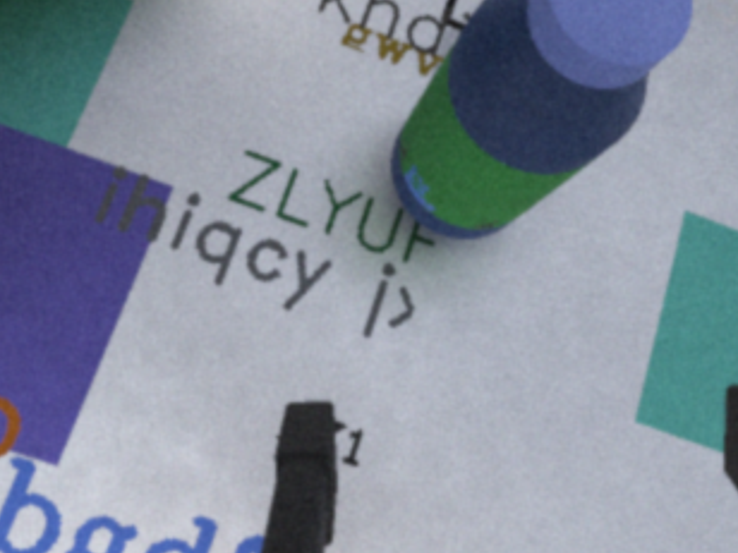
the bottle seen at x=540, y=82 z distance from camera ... 210 mm
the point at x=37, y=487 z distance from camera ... 282 mm
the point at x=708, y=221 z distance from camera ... 327 mm
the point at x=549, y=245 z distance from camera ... 317 mm
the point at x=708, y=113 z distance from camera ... 334 mm
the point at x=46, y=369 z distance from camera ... 288 mm
